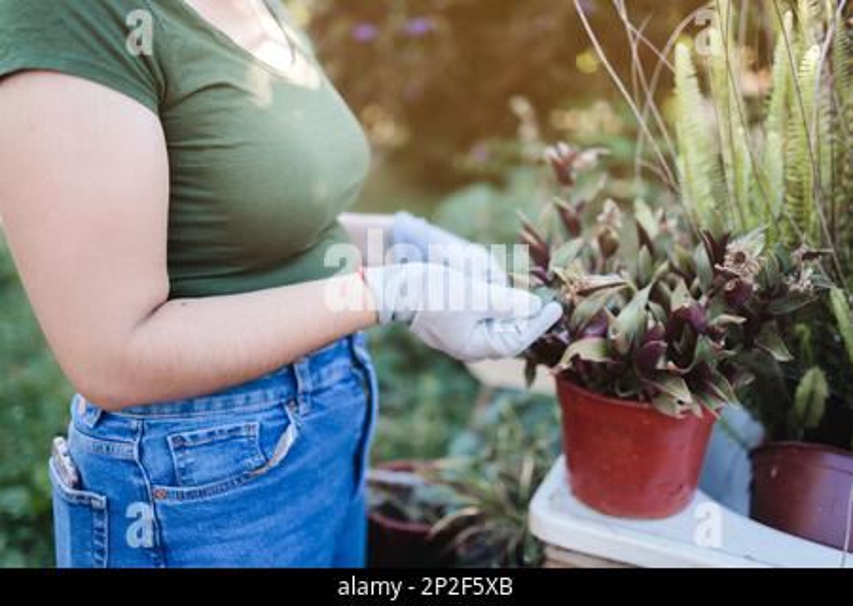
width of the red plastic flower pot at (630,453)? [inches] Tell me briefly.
Approximately 5.4in.
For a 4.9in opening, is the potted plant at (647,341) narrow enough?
no
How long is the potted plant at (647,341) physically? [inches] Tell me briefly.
Around 13.2in, longest side.
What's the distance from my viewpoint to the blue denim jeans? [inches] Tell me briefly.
Approximately 44.6in.
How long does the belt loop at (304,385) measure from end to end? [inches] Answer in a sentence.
I'd say 2.0in.
